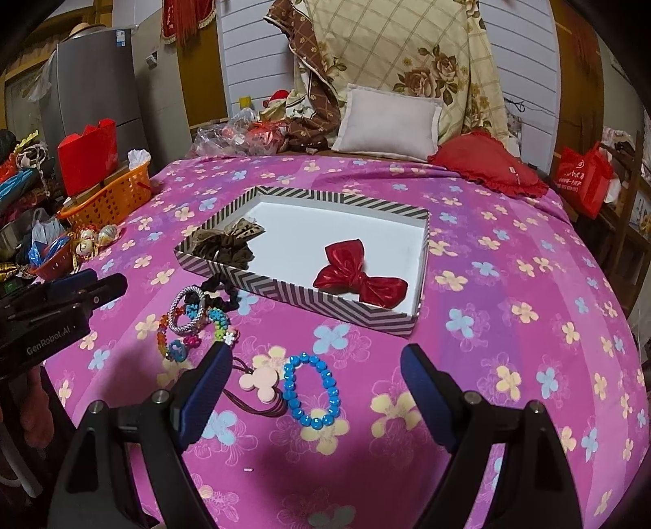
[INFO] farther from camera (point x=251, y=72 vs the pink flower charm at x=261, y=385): point x=251, y=72
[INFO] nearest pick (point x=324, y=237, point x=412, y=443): point x=412, y=443
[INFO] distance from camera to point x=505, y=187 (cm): 49.4
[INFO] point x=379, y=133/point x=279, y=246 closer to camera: point x=279, y=246
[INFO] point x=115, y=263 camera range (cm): 37.7
